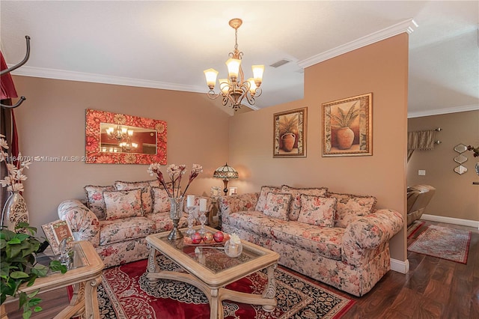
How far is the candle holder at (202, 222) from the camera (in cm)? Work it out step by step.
Opposite edges: (203, 211), (202, 234)
Real size ~ 24.8 cm
Apparent size = sqrt((203 - 202)**2 + (234 - 211)**2) = 23 px
Focal length ~ 230 px
Depth = focal length * real size / apparent size = 230 * 24.8 / 23 = 248.0 cm
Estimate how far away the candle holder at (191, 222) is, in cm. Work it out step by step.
Opposite edges: (192, 206), (190, 235)
Real size ~ 32.3 cm
Apparent size = sqrt((192 - 190)**2 + (235 - 206)**2) = 29 px
Depth = focal length * real size / apparent size = 230 * 32.3 / 29 = 256.2 cm
